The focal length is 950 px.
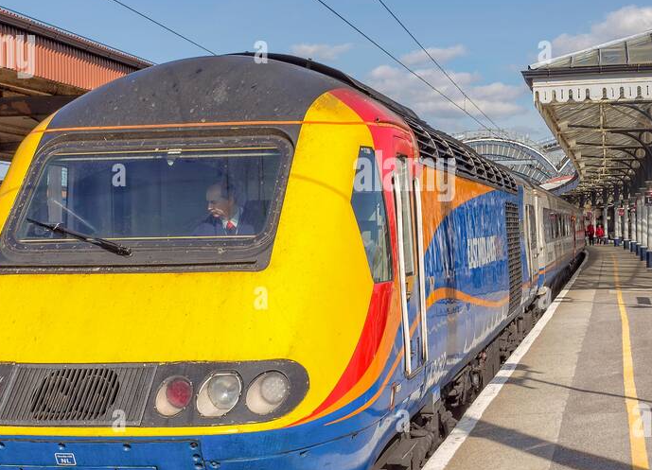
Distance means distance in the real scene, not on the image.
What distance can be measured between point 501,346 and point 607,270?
85.4 feet

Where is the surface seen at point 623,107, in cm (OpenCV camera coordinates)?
(900, -387, 2800)

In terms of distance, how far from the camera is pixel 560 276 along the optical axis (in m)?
29.6

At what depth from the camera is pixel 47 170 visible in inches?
238

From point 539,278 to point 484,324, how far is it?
28.9ft

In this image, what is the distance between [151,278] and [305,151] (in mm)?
1169

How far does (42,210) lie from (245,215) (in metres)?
1.29

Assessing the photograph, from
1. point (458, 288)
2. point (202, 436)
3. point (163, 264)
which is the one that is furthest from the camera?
point (458, 288)

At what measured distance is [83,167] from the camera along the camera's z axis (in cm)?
599

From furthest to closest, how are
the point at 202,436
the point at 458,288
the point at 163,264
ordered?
the point at 458,288
the point at 163,264
the point at 202,436

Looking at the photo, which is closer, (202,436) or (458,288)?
(202,436)

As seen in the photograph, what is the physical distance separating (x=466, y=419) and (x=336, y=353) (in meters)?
5.00

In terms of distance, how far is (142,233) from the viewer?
5643 millimetres

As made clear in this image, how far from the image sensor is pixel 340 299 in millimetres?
5126

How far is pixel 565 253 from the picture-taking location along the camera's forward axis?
28902 mm

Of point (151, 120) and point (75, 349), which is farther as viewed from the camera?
point (151, 120)

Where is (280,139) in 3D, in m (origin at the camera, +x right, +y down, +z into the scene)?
(-0.27, -0.58, 5.73)

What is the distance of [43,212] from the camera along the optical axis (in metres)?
5.85

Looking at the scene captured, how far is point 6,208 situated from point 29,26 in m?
9.25

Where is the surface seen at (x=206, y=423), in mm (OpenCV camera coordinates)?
(-558, 888, 4536)

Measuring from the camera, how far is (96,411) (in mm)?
4663

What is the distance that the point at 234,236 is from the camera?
17.7 feet

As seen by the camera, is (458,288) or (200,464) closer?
(200,464)
